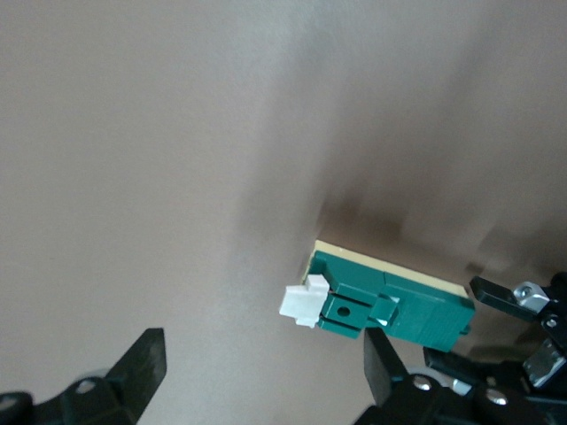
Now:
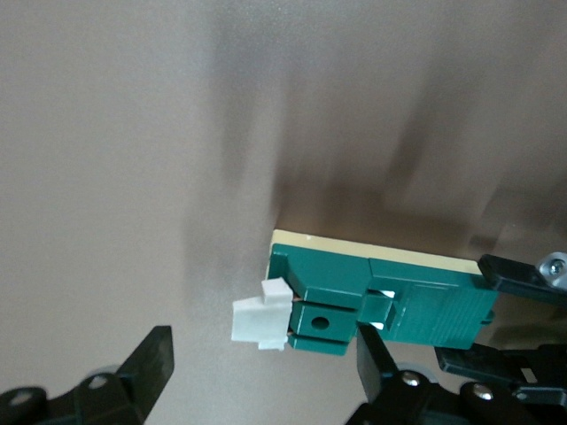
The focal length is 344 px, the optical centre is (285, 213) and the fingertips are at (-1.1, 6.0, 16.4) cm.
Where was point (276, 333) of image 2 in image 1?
[311, 314]
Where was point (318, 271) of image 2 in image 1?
[347, 274]
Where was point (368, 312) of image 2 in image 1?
[377, 310]
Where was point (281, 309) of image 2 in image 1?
[319, 296]
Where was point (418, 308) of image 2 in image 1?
[414, 314]
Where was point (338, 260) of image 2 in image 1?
[362, 269]
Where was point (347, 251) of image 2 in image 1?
[369, 264]
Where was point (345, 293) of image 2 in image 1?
[366, 292]
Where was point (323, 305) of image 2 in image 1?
[349, 298]
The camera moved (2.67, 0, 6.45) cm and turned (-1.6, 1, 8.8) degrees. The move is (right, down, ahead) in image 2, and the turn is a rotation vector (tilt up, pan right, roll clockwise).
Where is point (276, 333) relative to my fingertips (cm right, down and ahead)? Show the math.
In image 1: (311, 314)
Lens distortion: small
Corrected for the turn = (311, 314) rotated by (1.6, -1, -8.8) degrees = (319, 299)
Shift in x = 319 - 276 = 43 px
Pixels from centre = 319 - 285 = 34 px
Depth = (focal length · move right - pixels from centre · move ahead) / shift = (344 · 2.67 - 34 · 6.45) / 43 = (918.48 - 219.3) / 43 = 699.18 / 43 = 16.3 cm
Right of the camera = (x - centre x) · depth / focal length = (276 - 285) · 16.3 / 344 = -0.4 cm
Down from the camera = (y - centre y) · depth / focal length = (333 - 213) · 16.3 / 344 = 5.7 cm
Offset = (right, down, depth) - fingertips = (-0.4, 5.7, 16.3) - (-1.1, 6.0, 16.4) = (0.7, -0.3, -0.1) cm
Between the fingers? yes
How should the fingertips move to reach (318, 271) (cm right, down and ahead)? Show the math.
In image 1: (347, 274)
Lens distortion: small
Corrected for the turn = (347, 274) rotated by (1.6, -1, -8.8) degrees = (348, 254)
Shift in x = 348 - 318 = 30 px
Pixels from centre = 348 - 285 = 63 px
Depth = (focal length · move right - pixels from centre · move ahead) / shift = (344 · 2.67 - 63 · 6.45) / 30 = (918.48 - 406.35) / 30 = 512.13 / 30 = 17.1 cm
Right of the camera = (x - centre x) · depth / focal length = (318 - 285) · 17.1 / 344 = 1.6 cm
Down from the camera = (y - centre y) · depth / focal length = (271 - 213) · 17.1 / 344 = 2.9 cm
Offset = (right, down, depth) - fingertips = (1.6, 2.9, 17.1) - (-1.1, 6.0, 16.4) = (2.7, -3.1, 0.7) cm
Between the fingers? no
